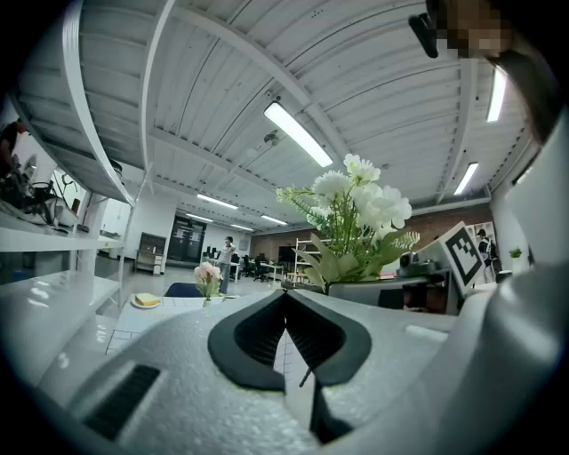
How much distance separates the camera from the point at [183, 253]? Approx. 405.2 cm.
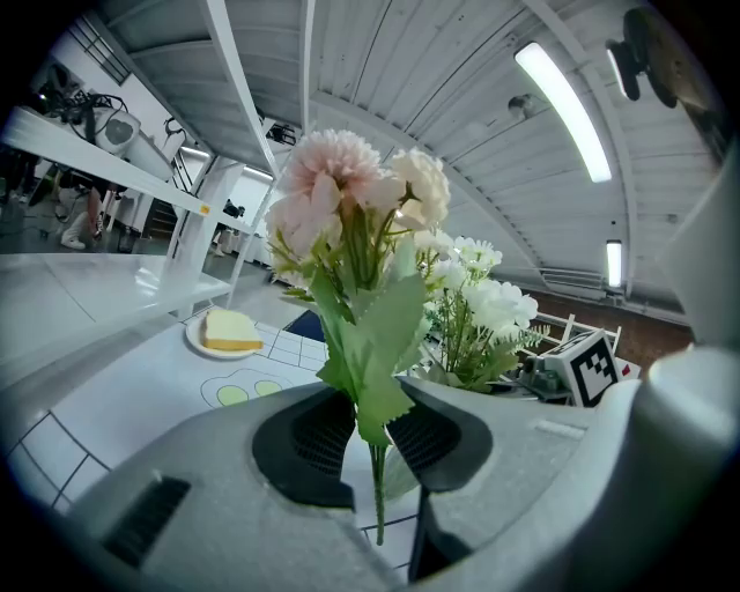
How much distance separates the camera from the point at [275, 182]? Approx. 99.8 cm.
